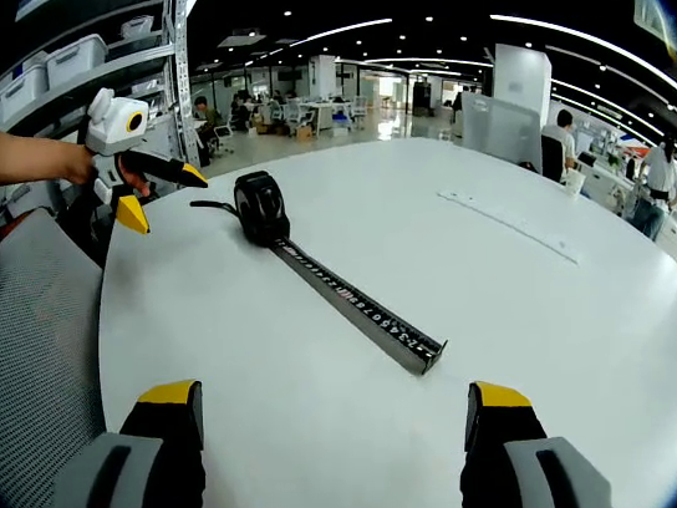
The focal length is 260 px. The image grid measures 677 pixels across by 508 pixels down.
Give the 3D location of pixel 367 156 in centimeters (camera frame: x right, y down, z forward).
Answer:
(8.1, -27.1, 69.3)

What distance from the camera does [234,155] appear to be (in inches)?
142.41

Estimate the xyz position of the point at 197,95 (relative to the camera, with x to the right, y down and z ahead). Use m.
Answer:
(-3.049, -3.461, 4.358)

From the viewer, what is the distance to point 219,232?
0.357 meters

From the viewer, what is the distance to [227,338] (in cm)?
20.5

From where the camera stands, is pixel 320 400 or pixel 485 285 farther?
pixel 485 285

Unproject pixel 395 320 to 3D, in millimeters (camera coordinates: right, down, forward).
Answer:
(47, 55, 208)

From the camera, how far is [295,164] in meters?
0.631

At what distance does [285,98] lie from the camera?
4786 millimetres

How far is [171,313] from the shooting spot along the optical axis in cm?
22.4

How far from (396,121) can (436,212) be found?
16.163 ft

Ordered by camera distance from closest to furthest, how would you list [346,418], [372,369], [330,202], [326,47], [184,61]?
[346,418]
[372,369]
[330,202]
[184,61]
[326,47]

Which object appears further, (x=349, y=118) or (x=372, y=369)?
(x=349, y=118)

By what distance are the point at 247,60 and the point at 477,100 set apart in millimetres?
5665

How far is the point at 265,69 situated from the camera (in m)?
4.649

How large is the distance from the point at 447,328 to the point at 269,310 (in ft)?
0.535

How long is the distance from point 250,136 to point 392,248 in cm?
527.5

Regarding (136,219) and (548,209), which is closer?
(136,219)

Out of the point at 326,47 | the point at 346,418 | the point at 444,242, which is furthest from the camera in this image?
the point at 326,47

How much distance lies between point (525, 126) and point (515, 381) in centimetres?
128.6

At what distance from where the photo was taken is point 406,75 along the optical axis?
476.5cm

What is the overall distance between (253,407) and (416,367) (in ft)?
0.403

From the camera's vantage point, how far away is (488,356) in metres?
0.186
